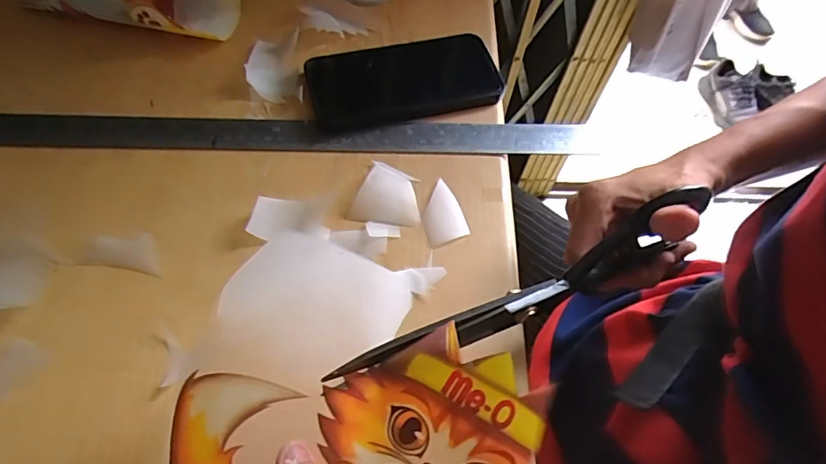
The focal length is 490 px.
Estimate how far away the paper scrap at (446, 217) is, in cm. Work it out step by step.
Opposite edges: (437, 179), (462, 238)
Physical span across the line of sight ≈ 4.6 cm
Span in the image = √((462 - 437)² + (238 - 179)²) = 64 px
Distance from the camera = focal length × physical span / span in the image = 490 × 4.6 / 64 = 35.2 cm
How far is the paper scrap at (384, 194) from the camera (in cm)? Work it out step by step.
Opposite edges: (347, 214), (420, 214)
Physical span across the line of sight ≈ 5.2 cm
Span in the image = 420 - 347 = 73 px
Distance from the camera = focal length × physical span / span in the image = 490 × 5.2 / 73 = 34.9 cm
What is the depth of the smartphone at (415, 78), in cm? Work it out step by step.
Opposite edges: (309, 98), (498, 69)
Physical span across the line of sight ≈ 15.9 cm
Span in the image = √((498 - 309)² + (98 - 69)²) = 191 px
Distance from the camera = focal length × physical span / span in the image = 490 × 15.9 / 191 = 40.8 cm
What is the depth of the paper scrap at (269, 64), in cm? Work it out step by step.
Opposite edges: (298, 26), (298, 98)
Physical span across the line of sight ≈ 5.9 cm
Span in the image = 98 - 26 = 72 px
Distance from the camera = focal length × physical span / span in the image = 490 × 5.9 / 72 = 40.2 cm
